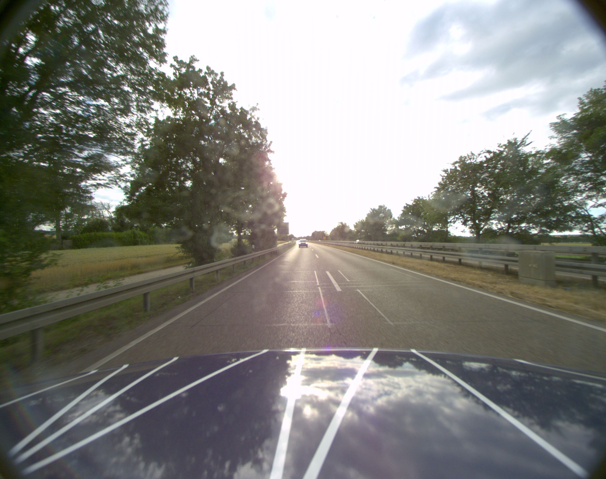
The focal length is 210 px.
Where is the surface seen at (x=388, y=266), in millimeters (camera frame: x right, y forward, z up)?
(4747, 11999, -1388)

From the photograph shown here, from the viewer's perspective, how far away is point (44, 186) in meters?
5.69

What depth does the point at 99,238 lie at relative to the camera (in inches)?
1397

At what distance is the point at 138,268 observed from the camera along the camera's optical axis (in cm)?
1717

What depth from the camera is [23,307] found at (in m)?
4.59

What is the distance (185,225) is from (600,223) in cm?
2784

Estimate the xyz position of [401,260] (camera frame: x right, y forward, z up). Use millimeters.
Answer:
(6538, 14256, -1269)

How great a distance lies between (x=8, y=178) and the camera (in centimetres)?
484

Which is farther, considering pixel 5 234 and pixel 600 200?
pixel 600 200

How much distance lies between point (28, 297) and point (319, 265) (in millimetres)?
11454

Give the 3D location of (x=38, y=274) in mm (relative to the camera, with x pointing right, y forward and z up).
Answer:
(-6628, 5315, -808)

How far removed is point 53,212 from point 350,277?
951 cm

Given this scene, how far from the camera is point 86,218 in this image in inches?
287

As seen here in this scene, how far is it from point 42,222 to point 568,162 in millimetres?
28429

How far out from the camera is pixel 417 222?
3877 centimetres

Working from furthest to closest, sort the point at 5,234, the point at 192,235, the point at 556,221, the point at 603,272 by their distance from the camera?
the point at 556,221
the point at 192,235
the point at 603,272
the point at 5,234

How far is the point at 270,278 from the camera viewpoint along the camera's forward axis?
9.22 meters

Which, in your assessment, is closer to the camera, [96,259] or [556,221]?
[96,259]

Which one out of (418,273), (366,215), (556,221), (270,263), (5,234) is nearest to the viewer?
(5,234)

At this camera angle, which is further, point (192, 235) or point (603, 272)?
point (192, 235)

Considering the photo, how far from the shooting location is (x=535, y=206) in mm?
23436

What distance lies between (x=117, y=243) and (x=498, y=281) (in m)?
51.8

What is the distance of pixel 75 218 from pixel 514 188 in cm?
3332
